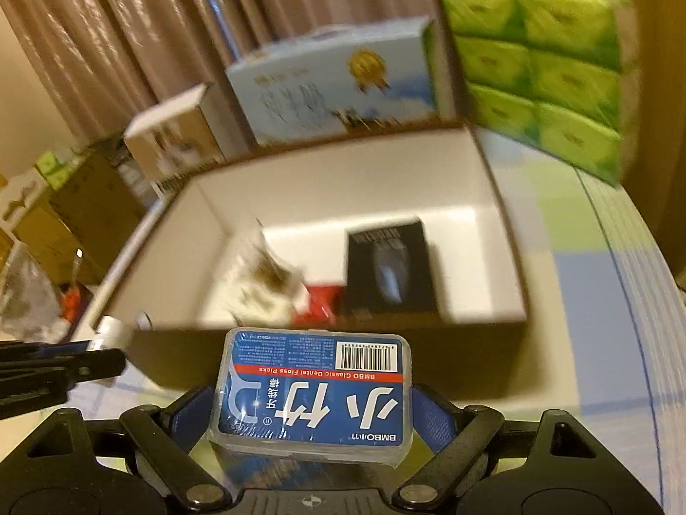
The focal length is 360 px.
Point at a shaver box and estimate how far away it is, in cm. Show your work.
Pixel: (389, 266)
Endpoints: (347, 273), (429, 267)
Span in the image = sqrt((429 - 347)**2 + (273 - 267)**2) = 82 px
True span ~ 7.4 cm
Depth = focal length * true span / span in the image = 360 * 7.4 / 82 = 32.5 cm
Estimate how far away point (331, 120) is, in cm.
43.8
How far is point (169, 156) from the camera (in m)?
0.479
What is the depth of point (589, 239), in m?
0.308
